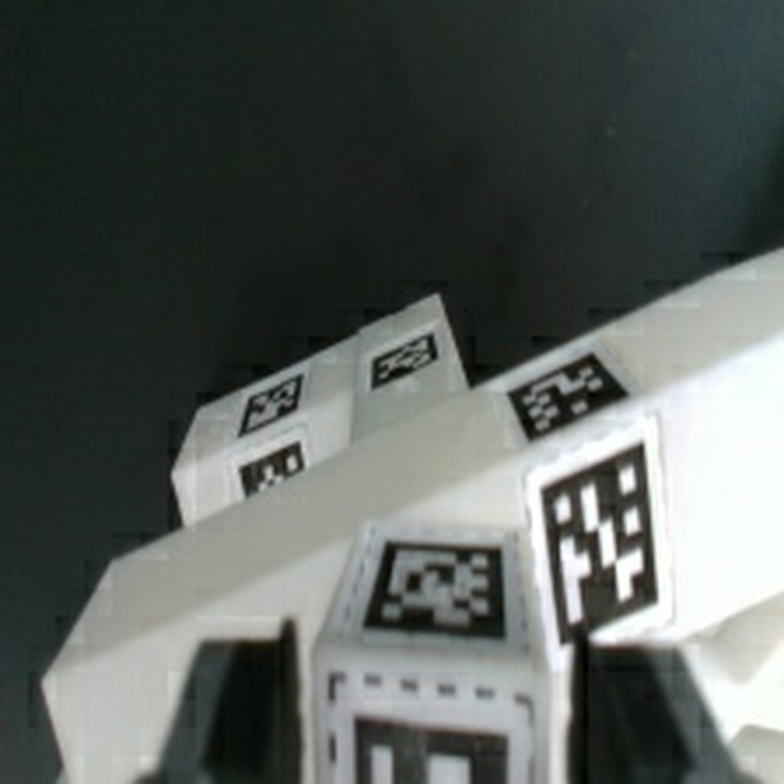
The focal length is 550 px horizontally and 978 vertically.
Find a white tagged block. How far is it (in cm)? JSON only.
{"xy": [425, 670], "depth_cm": 6.5}
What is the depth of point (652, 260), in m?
0.199
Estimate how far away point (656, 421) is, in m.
0.102
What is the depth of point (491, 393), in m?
0.123
